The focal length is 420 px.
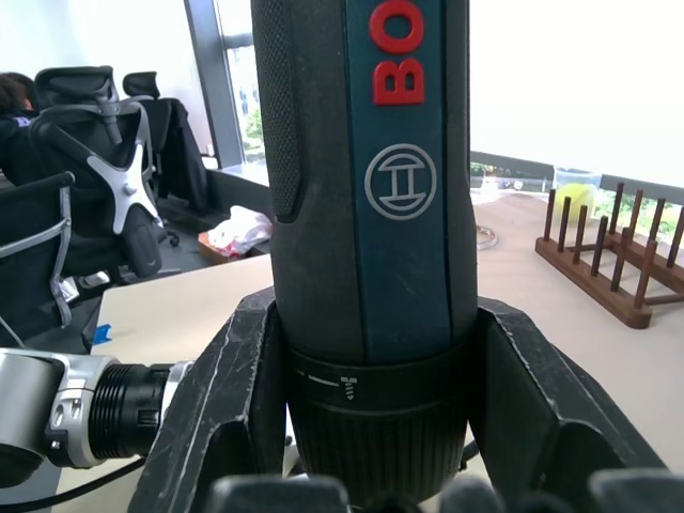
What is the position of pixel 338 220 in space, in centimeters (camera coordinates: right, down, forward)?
(-0.2, -0.5, 6.5)

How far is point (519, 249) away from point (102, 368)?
548mm

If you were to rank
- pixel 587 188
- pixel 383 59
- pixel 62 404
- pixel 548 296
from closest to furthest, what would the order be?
pixel 383 59, pixel 62 404, pixel 548 296, pixel 587 188

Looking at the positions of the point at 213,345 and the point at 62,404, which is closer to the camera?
the point at 213,345

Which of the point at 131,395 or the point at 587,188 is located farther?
the point at 587,188

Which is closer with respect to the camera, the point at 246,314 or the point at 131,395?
the point at 246,314

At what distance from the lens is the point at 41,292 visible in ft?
3.589

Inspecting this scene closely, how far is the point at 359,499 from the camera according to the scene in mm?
82

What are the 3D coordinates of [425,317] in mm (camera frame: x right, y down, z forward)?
(13, 11, 70)

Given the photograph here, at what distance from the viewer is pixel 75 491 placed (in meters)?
0.269

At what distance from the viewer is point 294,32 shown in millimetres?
62

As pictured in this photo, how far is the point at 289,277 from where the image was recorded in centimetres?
7.1

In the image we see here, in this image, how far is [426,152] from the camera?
6.5 centimetres

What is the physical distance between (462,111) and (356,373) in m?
0.046

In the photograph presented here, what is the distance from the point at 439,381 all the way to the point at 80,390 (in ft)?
0.826

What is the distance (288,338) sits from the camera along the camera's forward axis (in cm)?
7.7

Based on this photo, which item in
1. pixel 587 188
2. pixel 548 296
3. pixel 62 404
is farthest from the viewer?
pixel 587 188

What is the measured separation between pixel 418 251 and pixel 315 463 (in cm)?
5.0

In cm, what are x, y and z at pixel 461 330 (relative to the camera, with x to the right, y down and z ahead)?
(2.0, 1.5, 7.4)

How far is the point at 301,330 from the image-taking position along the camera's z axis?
0.239 ft

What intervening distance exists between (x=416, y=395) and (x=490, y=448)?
0.018m

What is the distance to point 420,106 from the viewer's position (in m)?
0.063
